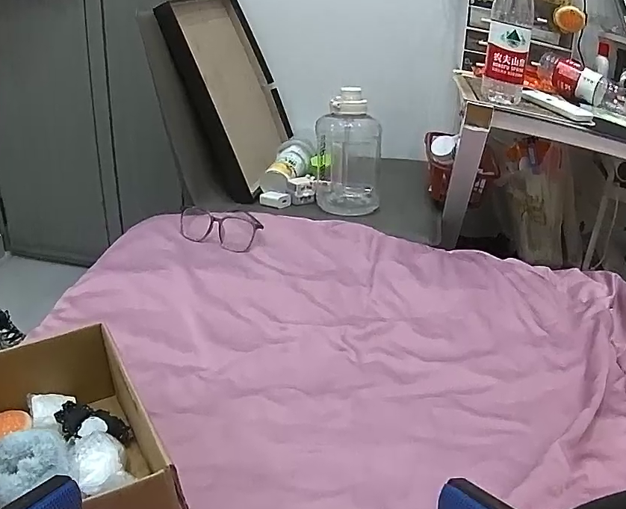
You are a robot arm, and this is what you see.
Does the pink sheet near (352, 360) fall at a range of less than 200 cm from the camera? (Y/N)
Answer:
Y
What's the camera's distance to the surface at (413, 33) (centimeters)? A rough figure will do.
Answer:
118 cm
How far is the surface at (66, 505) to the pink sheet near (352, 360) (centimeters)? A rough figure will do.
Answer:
52 cm
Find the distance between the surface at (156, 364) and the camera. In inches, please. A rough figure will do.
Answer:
23 in
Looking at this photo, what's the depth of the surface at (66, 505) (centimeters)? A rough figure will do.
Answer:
10 cm
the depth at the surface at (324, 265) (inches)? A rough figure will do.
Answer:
31 in
